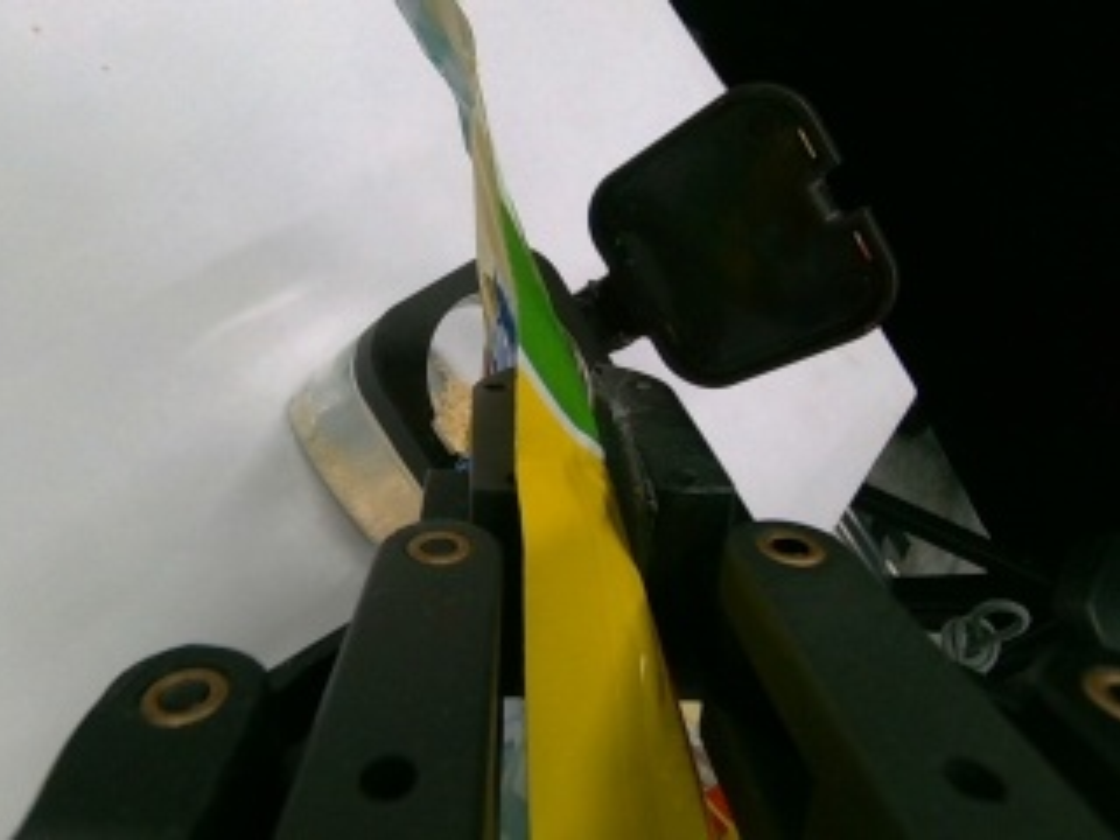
(1) 10 centimetres of clearance, enough for the hinged black lid?
Solution: Yes
(2) Which is closest to the camera between the bag and the hinged black lid? Answer in a sentence.
Solution: The bag is in front.
